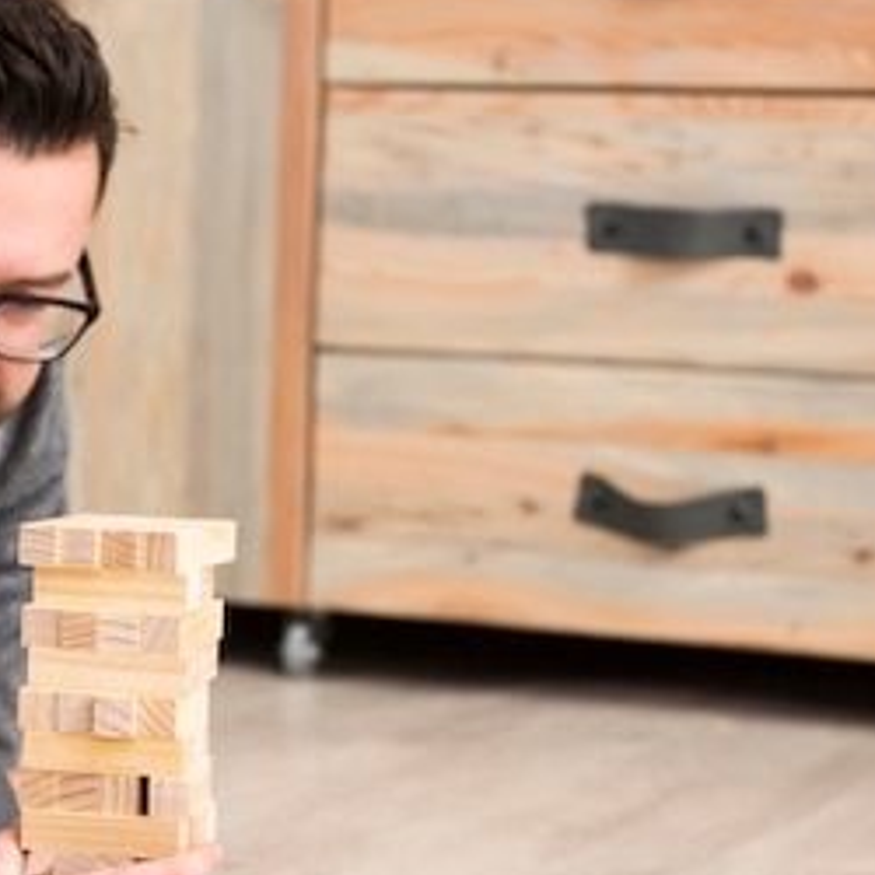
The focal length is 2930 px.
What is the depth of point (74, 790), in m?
1.26
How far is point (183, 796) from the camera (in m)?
1.25
